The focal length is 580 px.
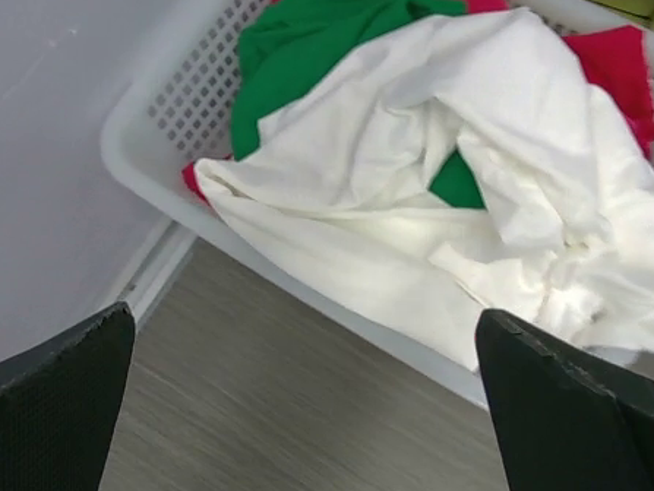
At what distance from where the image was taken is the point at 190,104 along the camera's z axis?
418mm

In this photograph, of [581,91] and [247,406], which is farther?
[247,406]

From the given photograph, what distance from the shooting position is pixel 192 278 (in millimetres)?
445

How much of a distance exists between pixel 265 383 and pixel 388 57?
241mm

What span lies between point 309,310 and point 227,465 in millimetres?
125

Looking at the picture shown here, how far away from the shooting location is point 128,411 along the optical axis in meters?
0.42

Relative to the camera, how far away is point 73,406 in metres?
0.11

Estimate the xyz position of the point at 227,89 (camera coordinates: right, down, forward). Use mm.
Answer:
(-77, -120, 444)

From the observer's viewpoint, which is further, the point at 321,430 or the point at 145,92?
the point at 321,430

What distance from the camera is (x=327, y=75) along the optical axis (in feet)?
1.22

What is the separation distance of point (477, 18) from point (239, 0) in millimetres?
178

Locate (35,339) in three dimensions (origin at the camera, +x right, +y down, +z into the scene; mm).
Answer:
(-220, 71, 430)

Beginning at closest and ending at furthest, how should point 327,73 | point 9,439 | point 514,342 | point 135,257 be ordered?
point 9,439
point 514,342
point 327,73
point 135,257

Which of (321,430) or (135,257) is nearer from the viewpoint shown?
(321,430)

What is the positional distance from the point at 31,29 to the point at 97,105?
7.6cm

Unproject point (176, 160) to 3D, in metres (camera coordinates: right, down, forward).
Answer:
(-0.112, -0.064, 0.427)

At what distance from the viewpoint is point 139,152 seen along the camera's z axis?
388mm

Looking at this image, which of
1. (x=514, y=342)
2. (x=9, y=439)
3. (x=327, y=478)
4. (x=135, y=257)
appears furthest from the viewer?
(x=135, y=257)

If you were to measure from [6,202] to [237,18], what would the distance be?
206 mm

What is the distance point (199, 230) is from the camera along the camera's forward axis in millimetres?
348

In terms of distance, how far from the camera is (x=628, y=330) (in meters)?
0.31

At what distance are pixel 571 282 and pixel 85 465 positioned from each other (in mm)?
274

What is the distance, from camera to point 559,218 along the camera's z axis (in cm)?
29.5
